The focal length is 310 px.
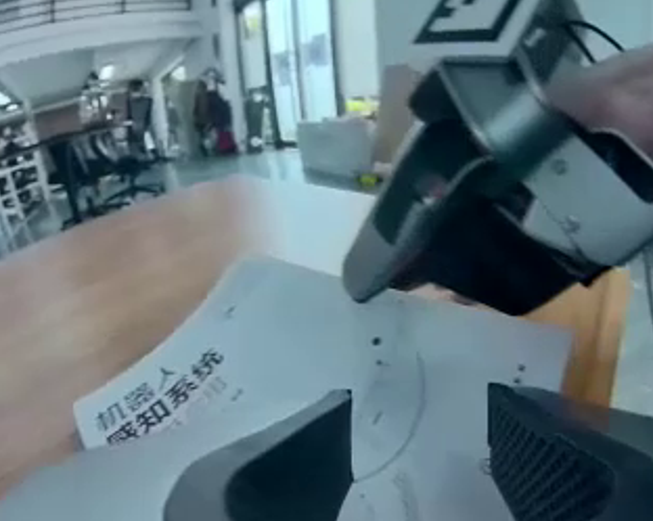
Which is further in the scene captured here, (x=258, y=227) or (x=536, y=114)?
(x=258, y=227)

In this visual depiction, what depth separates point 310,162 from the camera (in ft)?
10.441

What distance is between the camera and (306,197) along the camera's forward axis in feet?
1.965

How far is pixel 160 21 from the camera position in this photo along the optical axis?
13.402 feet

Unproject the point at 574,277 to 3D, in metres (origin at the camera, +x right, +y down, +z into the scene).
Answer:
(0.114, 0.010, 0.118)

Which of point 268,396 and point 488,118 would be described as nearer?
point 488,118

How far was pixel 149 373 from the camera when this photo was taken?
22.9 centimetres

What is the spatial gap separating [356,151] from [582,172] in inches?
104.35

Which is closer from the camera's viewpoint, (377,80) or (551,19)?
(551,19)

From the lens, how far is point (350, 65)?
3148mm

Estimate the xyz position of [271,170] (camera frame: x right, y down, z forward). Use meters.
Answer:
(-0.605, -0.933, 3.340)

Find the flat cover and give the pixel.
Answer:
(243, 335)

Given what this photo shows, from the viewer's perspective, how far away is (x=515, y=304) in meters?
0.141

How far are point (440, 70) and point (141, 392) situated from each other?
10.35 inches

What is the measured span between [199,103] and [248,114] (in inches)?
31.50

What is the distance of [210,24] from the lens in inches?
163.60

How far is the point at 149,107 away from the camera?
2702 millimetres

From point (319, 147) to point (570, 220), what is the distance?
3101 millimetres
